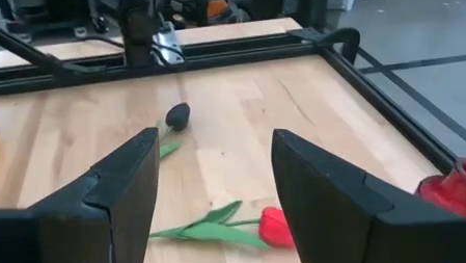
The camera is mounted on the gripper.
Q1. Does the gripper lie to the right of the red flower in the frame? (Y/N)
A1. N

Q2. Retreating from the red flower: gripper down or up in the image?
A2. Up

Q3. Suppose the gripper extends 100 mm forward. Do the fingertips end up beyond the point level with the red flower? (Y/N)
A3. N

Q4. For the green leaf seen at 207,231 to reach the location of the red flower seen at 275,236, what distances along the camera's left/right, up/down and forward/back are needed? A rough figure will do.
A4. Right: 71 mm; down: 0 mm; back: 12 mm

